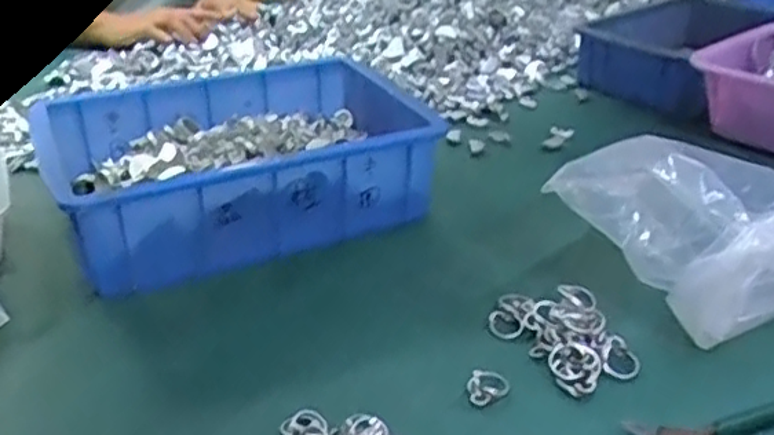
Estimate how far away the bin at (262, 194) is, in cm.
65.3
